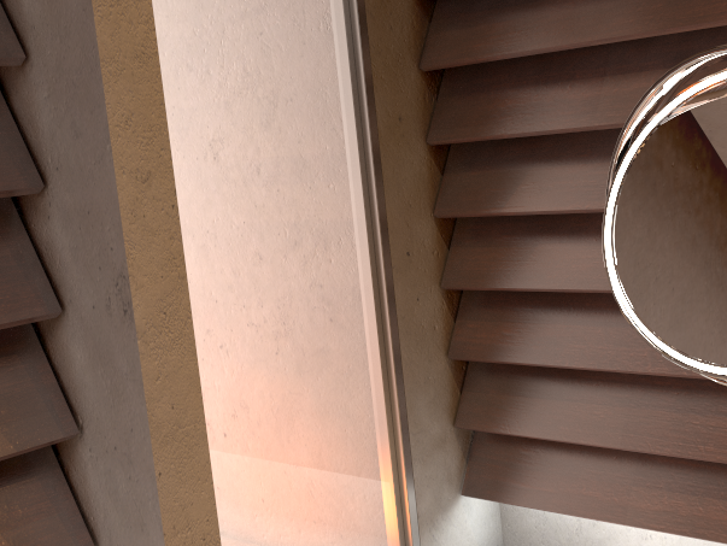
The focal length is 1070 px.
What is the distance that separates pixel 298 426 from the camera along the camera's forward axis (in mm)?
2484

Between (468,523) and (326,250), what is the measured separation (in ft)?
2.97

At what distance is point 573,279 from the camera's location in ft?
8.31

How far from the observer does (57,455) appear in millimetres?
1731

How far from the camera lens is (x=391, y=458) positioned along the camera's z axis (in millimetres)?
2716

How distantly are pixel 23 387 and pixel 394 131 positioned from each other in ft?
4.29

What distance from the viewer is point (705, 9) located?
221 cm

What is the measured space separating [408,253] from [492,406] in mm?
463

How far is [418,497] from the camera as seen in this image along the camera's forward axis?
9.04 feet

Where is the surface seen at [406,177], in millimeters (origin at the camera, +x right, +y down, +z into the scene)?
(111, -242, 2714)

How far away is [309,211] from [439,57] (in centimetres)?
55

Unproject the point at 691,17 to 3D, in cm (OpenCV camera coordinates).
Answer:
(69, -54, 223)

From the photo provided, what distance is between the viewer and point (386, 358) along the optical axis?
8.85 feet

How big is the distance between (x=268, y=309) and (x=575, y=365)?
75cm

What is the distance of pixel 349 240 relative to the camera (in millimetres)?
2604

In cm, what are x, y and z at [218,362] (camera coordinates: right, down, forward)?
(-31, 19, 231)

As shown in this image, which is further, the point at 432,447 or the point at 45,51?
the point at 432,447

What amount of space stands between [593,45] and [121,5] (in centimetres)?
125

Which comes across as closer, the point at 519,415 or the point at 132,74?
the point at 132,74

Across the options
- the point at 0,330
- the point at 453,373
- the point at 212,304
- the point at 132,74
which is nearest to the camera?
the point at 132,74

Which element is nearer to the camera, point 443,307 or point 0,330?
point 0,330

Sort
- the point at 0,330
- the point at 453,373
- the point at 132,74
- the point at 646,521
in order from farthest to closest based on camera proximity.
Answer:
the point at 453,373, the point at 646,521, the point at 0,330, the point at 132,74

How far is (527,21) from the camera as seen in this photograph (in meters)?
2.54
